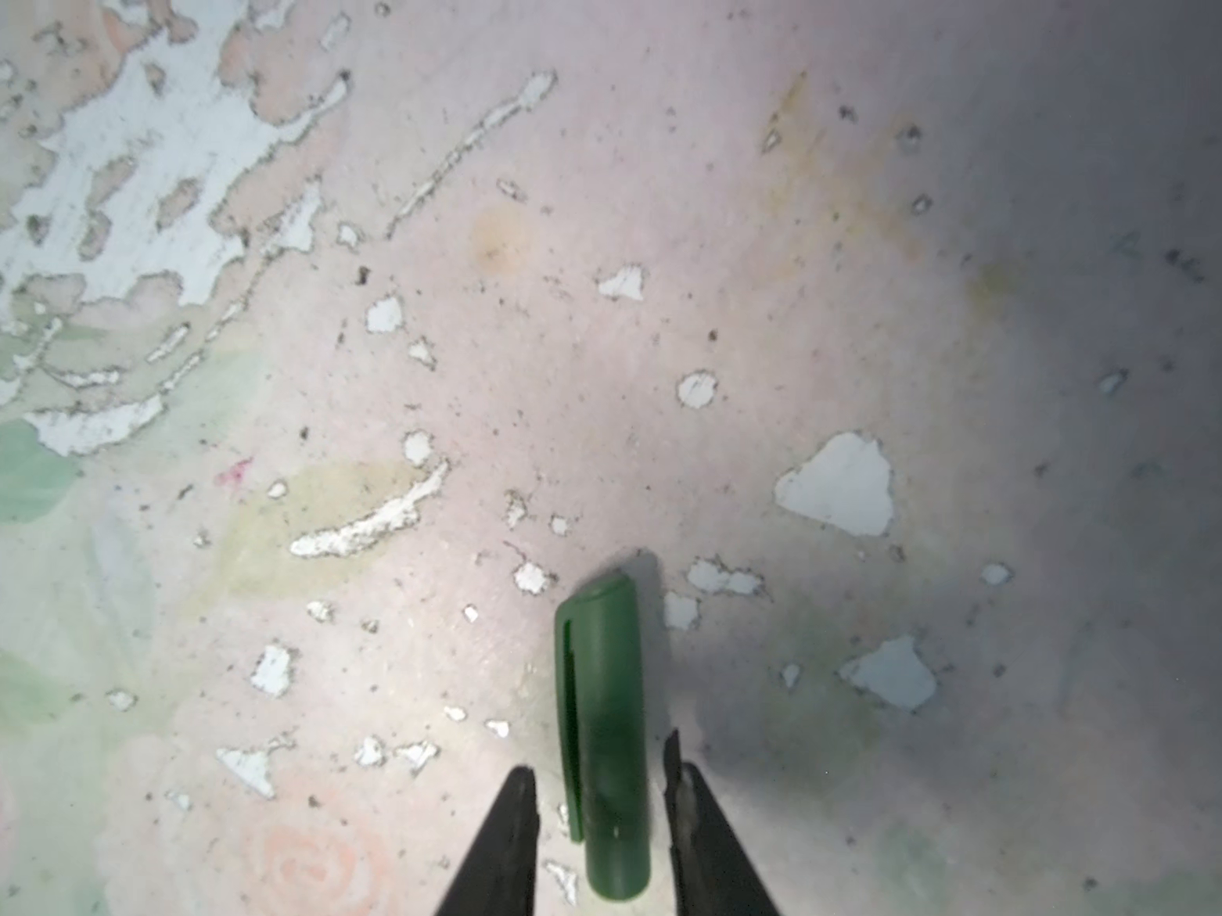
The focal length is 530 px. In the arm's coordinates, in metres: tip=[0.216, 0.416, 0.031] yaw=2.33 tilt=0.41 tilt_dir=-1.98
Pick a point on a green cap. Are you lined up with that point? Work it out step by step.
Green cap: at (600, 650)
Going straight down, the gripper lands at: (598, 767)
Error right in the image ≈ 0.001 m
Error up in the image ≈ 0.021 m
Image right, in the arm's axes = (cos(yaw), sin(yaw)) = (cos(2.33), sin(2.33)) = (-0.688, 0.725)
Image up, in the arm's axes = (-sin(yaw), cos(yaw)) = (-0.725, -0.688)
Move = error right × image right + error up × image up = 0.001 × (-0.688, 0.725) + 0.021 × (-0.725, -0.688) = (-0.016, -0.014) m
Target = tip + move = (0.216, 0.416) + (-0.016, -0.014) = (0.200, 0.402) m
Length of the move = √((-0.016)² + (-0.014)²) = 0.021 m
Lined up (within 0.02 m)? 0.021 ≥ 0.02, so no
